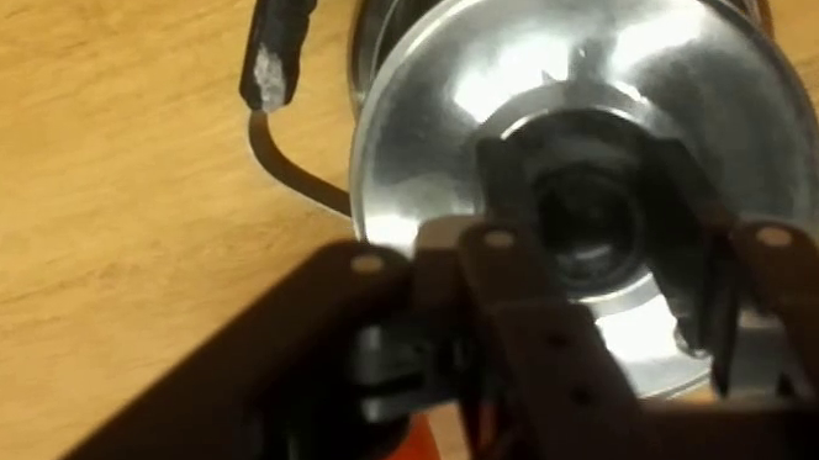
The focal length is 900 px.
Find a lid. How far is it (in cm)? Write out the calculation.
Location: (574, 32)
Opposite edges: (362, 108), (805, 92)
Span in pixels = sqrt((805 - 362)**2 + (108 - 92)**2) = 443 px
Actual span ~ 8.6 cm
Distance from the camera = focal length * actual span / span in pixels = 900 * 8.6 / 443 = 17.5 cm
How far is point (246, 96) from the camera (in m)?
0.237
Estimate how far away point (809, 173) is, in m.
0.176
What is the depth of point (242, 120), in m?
0.306
